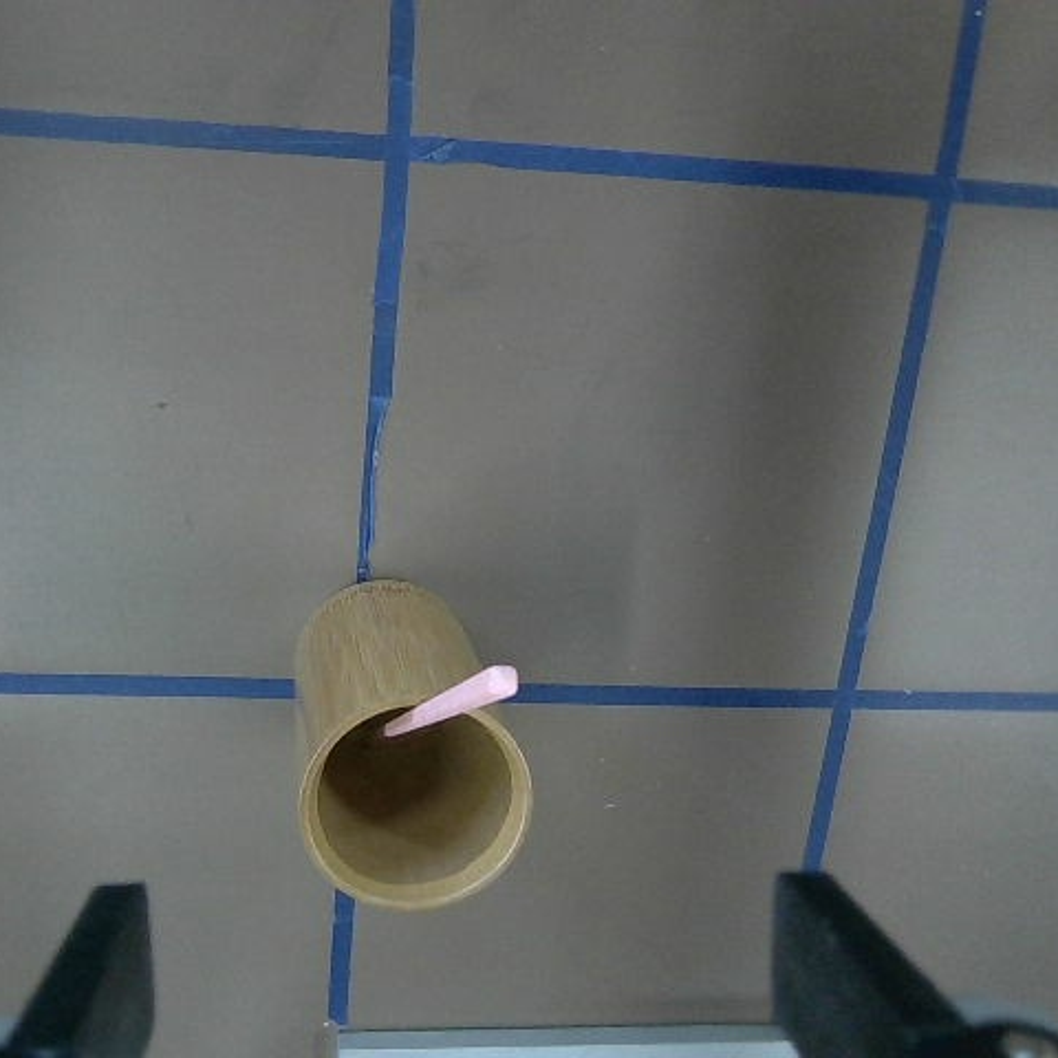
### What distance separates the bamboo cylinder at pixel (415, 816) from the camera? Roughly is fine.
41 cm

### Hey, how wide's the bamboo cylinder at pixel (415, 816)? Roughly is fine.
8 cm

